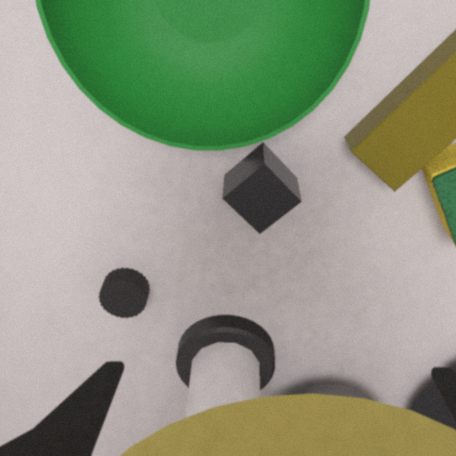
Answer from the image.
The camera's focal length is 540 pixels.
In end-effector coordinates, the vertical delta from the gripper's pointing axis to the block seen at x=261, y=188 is one millimetre up.
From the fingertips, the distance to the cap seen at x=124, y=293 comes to three hundred eight millimetres.
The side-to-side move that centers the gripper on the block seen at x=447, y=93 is one hundred nineteen millimetres right.
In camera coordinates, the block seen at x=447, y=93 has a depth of three hundred fifty millimetres.
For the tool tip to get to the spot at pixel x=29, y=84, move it one hundred sixty-one millimetres left, seventy millimetres up and two hundred fifty millimetres forward.
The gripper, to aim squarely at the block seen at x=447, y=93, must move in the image up.
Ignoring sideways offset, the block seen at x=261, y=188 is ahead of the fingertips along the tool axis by two hundred twenty-six millimetres.
